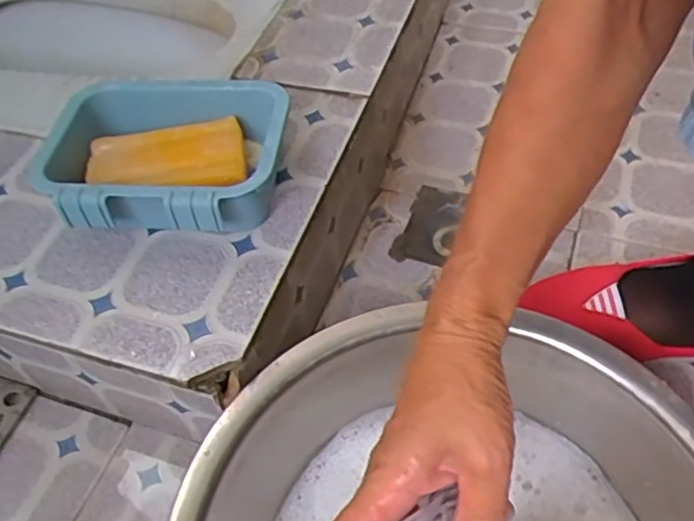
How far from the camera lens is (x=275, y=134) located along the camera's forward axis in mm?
457

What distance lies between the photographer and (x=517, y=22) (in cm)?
79.3

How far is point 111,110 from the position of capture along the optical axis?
512 mm

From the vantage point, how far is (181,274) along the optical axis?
45.4 centimetres

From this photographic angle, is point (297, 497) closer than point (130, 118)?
Yes

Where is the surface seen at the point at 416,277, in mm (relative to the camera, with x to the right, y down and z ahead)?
(63, 15, 573)

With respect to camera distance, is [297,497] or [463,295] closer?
[463,295]

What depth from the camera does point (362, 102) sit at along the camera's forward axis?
0.559m

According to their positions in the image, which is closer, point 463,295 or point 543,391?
point 463,295

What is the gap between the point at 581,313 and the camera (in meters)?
0.489

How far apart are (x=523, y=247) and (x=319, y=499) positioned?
0.230 m

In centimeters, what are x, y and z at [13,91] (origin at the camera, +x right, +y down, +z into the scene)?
(-33.3, -16.9, 63.3)

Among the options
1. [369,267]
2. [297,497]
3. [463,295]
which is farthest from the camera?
[369,267]

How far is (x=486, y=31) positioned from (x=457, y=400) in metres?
0.620

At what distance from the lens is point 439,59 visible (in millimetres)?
763

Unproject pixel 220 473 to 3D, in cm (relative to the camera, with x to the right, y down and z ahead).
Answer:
(-7.7, 13.0, 38.7)

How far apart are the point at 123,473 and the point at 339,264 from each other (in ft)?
0.823

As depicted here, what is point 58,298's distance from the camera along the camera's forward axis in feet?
1.476

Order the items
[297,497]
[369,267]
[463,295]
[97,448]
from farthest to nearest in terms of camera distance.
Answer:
[369,267] → [97,448] → [297,497] → [463,295]

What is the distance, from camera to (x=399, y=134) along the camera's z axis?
0.690 meters

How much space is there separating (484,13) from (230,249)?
531 millimetres

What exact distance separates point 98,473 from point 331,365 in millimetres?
203

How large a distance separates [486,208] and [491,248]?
2.2 centimetres
